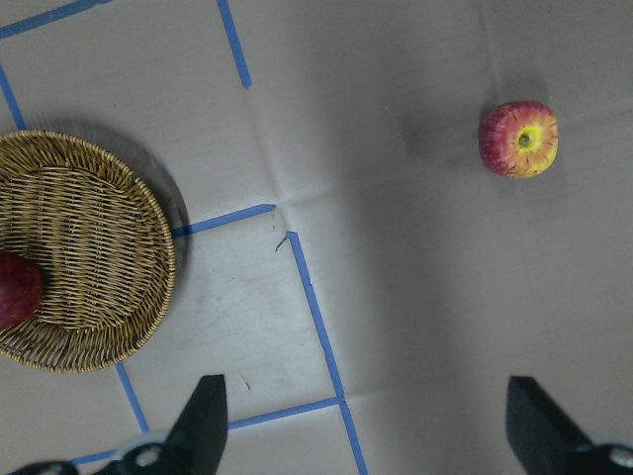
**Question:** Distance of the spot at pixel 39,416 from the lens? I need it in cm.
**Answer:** About 52.7 cm

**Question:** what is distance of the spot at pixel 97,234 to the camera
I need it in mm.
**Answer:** About 464 mm

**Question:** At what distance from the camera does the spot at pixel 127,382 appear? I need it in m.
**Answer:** About 0.518 m

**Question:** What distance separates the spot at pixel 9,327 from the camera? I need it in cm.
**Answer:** About 47.2 cm

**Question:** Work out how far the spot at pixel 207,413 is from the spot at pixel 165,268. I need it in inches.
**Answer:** About 14.2 in

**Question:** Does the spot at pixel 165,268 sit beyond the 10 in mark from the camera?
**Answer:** Yes

